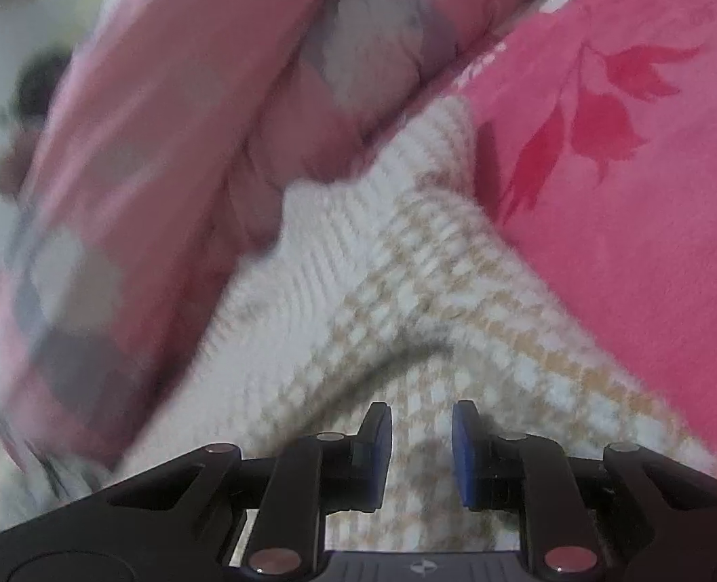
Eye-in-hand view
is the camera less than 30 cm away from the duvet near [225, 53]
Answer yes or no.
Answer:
No
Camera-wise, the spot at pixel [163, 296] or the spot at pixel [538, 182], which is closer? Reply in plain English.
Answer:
The spot at pixel [538, 182], I think.
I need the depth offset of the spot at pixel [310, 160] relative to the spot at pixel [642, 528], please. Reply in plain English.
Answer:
It's 44.3 cm farther away.
